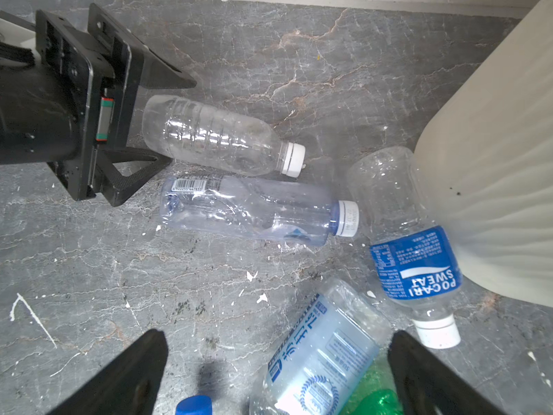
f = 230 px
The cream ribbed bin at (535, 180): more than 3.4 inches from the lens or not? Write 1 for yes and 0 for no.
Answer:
1
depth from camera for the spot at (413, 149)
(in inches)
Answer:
10.5 inches
